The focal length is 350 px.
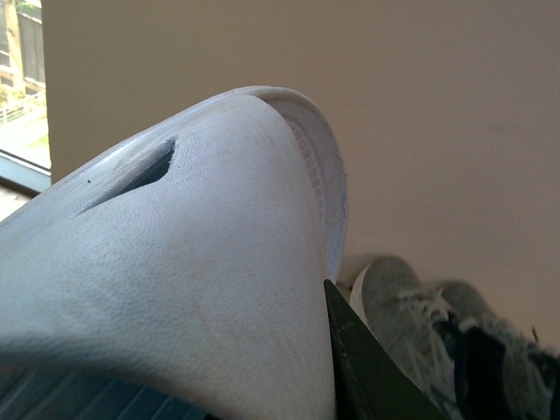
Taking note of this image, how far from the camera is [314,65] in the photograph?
0.337 meters

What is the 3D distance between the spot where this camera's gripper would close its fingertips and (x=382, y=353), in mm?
34

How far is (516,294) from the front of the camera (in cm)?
46.4

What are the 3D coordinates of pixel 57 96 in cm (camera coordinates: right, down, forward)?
(-26.3, -13.9, 40.8)

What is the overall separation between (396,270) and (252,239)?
14.95 inches

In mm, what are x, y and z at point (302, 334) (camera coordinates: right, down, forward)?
(4, 24, 70)

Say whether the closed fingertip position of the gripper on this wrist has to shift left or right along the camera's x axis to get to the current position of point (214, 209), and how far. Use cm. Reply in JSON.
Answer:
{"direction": "left", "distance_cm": 2.0}

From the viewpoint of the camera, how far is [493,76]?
1.040ft

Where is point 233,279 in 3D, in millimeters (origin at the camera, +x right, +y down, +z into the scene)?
(-9, 12, 64)

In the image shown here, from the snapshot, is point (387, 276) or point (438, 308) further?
point (387, 276)

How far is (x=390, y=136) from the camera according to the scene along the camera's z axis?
1.198 ft

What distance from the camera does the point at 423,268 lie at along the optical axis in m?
0.462

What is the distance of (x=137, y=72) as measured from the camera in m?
0.373

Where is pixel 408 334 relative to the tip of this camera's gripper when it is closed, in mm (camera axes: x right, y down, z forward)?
(113, 91, 227)

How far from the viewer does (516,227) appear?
40.3 centimetres

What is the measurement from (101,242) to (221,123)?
1.48 inches

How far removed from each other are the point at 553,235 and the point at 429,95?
233 mm

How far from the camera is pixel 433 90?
0.332 m

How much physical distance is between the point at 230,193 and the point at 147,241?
0.70 inches

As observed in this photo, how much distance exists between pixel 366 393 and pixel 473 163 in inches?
14.61

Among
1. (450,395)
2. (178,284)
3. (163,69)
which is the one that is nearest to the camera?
(178,284)

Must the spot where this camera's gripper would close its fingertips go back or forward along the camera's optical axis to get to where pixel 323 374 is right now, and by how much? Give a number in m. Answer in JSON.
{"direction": "back", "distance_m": 0.033}

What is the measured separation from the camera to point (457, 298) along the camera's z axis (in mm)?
425

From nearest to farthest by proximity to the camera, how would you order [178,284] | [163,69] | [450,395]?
1. [178,284]
2. [450,395]
3. [163,69]

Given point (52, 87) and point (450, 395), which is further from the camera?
point (52, 87)

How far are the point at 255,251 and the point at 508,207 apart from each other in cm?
41.7

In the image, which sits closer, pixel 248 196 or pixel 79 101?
pixel 248 196
